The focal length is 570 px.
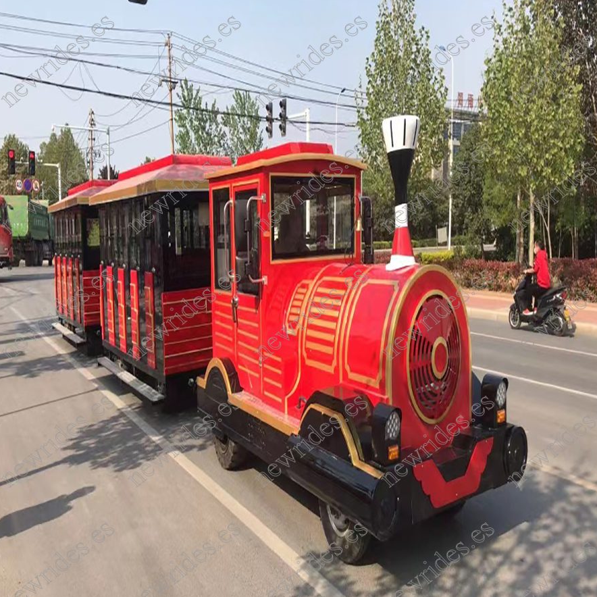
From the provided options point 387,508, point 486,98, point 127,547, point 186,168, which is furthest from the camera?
point 486,98

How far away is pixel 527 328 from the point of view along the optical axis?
12583mm

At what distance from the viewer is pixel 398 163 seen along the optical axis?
4198 millimetres

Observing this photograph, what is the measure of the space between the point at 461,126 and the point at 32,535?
68073 mm

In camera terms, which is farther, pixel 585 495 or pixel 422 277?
pixel 585 495

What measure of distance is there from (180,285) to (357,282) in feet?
10.5

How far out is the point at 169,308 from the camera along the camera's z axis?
6576 mm

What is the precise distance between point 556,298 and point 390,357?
30.3 feet

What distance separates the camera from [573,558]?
12.2 ft

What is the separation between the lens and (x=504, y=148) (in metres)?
15.3

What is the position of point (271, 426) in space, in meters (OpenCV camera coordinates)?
(-0.21, 0.99, 4.41)

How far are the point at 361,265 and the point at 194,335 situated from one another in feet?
9.94

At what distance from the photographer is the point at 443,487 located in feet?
11.6

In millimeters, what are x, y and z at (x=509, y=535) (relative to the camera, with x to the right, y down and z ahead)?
(1495, 1677, 4024)

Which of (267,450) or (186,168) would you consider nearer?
(267,450)

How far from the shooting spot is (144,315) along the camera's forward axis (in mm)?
7179

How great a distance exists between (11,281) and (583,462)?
26.6 metres

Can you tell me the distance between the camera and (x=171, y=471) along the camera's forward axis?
5.31 meters

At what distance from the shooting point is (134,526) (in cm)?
433

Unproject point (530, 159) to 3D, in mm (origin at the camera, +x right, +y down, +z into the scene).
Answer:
(6020, -3620, 14748)

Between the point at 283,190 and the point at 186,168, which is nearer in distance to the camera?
the point at 283,190

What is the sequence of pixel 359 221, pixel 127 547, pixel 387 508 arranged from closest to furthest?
pixel 387 508 < pixel 127 547 < pixel 359 221

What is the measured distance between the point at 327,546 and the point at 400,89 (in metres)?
16.9
